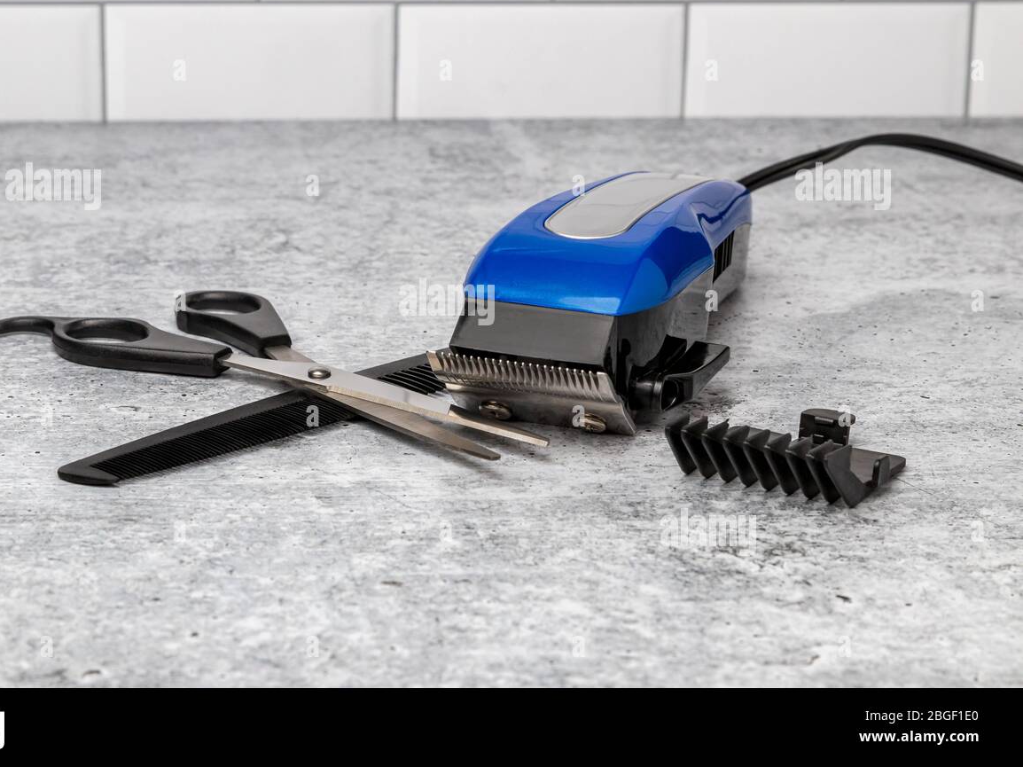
### Can you tell me which is farther away, the scissors or the white subway tile seen at column 250, row 60?
The white subway tile is the more distant one.

### How big is the scissor blade seen at column 374, row 392 along its longest side? Measure in inches.
It measures roughly 3.8 inches.

### Straight-line distance, the scissors seen at column 253, row 356 to the scissor blade seen at column 374, row 392? Measure in inches.
approx 2.4 inches

### Guess the length of the white subway tile seen at column 250, row 60. Measure in inches.
around 5.8 inches

### what is distance of the black comb seen at column 238, row 428 to the camera
Measure in inches.
22.7 inches from the camera.

